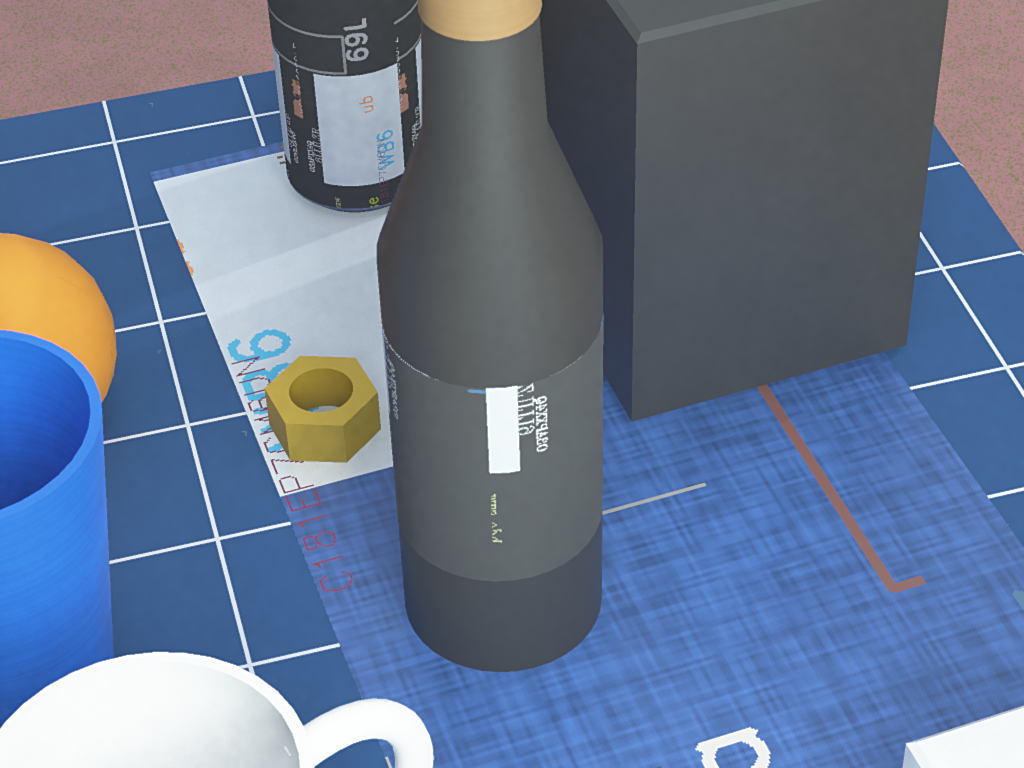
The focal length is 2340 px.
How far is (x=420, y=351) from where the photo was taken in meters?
0.612

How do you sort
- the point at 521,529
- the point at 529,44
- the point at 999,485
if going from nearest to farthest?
the point at 529,44 < the point at 521,529 < the point at 999,485

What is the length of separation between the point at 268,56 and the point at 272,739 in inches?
69.14

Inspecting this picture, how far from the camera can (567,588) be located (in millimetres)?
677

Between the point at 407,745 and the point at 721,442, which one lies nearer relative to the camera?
the point at 407,745

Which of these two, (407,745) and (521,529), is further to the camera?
(521,529)

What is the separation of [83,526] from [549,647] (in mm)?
146

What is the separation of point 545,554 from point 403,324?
0.292ft

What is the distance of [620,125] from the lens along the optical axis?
2.283ft

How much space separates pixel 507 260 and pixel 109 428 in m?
0.228

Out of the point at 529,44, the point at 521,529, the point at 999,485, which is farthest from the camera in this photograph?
the point at 999,485

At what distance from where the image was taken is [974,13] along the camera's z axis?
2.307 m

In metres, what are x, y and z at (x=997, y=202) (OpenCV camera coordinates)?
(0.433, -0.162, 2.091)

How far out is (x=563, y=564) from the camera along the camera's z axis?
66.8 centimetres

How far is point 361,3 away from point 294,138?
6.9 cm

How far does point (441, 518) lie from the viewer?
652 millimetres

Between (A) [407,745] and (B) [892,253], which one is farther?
(B) [892,253]

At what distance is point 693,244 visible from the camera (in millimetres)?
722

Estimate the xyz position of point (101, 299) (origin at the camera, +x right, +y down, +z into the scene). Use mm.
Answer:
(-131, -27, 746)

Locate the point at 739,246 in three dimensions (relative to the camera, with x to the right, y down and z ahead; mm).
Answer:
(71, -43, 729)

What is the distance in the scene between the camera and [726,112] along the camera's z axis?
69.1cm

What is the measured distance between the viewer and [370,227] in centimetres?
84.4
